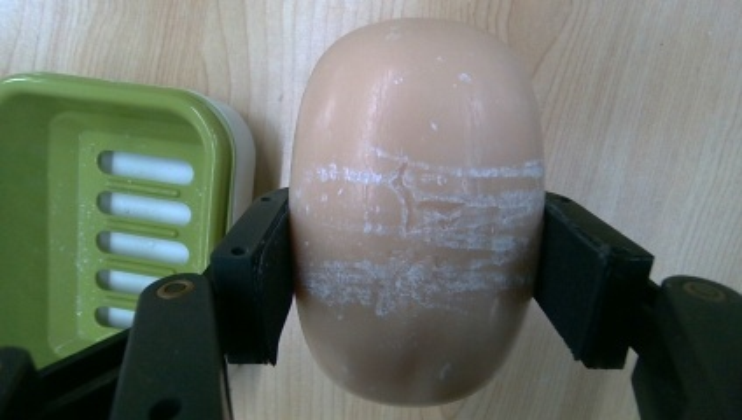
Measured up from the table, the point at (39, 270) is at 0.7 inches.
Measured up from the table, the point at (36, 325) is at 0.8 inches.
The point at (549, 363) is 0.0 inches above the table.
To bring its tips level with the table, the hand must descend 1.9 inches.
